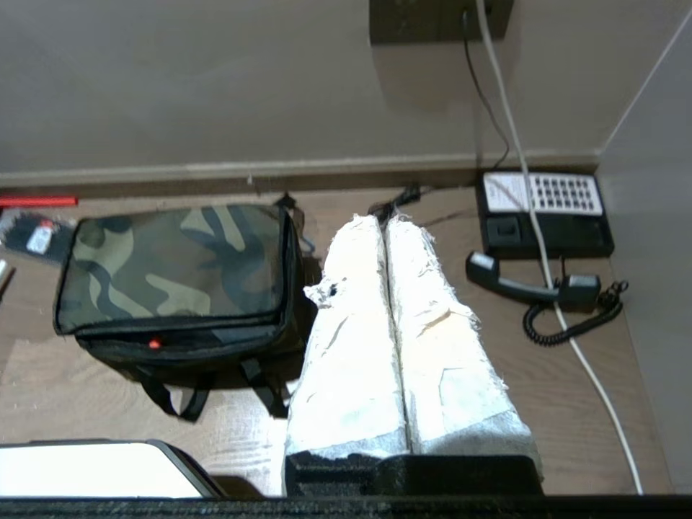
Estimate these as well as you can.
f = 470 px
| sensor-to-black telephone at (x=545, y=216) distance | 81.4 cm |
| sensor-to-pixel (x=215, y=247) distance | 66.8 cm |
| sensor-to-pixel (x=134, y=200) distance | 93.0 cm |
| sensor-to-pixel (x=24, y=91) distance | 70.8 cm |
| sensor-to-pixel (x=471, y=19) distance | 59.7 cm |
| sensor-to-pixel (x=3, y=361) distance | 79.5 cm |
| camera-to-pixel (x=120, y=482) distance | 46.0 cm |
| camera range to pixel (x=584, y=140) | 80.8 cm |
